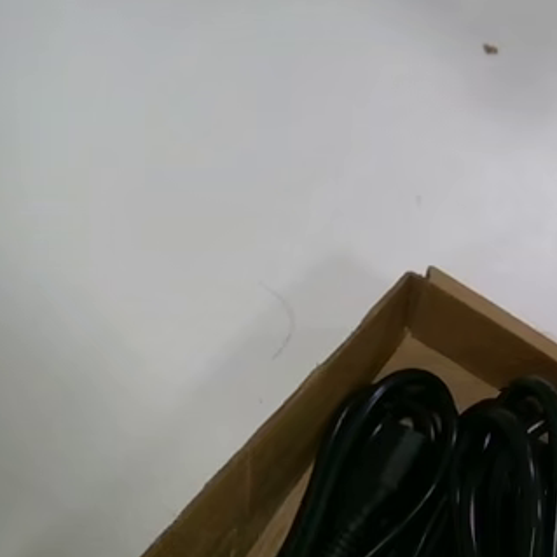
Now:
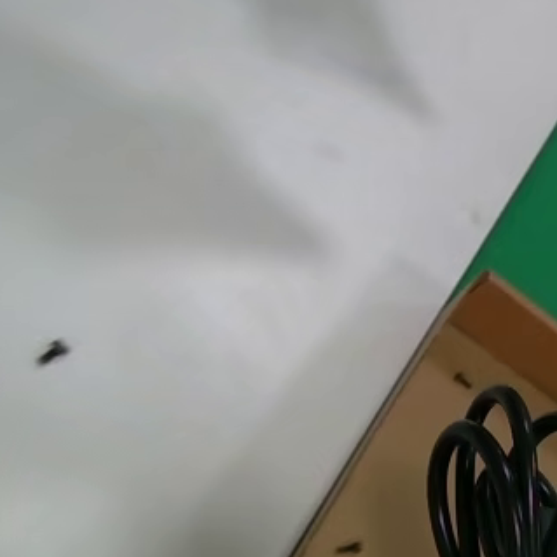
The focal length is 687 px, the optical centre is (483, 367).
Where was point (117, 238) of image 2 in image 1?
out of view
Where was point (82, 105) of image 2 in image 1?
out of view
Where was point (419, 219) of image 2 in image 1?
out of view
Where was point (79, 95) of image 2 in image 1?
out of view
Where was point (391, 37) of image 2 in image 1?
out of view
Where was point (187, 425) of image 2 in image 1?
out of view
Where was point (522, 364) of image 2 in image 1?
out of view
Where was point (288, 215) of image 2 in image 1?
out of view
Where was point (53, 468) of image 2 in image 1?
out of view
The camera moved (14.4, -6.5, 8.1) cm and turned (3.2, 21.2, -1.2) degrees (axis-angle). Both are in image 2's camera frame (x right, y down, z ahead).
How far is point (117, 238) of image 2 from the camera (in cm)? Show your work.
Match in image 1: out of view, so can't triangulate
Depth ≈ 32.3 cm
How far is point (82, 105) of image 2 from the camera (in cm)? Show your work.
Match in image 1: out of view, so can't triangulate
Depth ≈ 34.0 cm
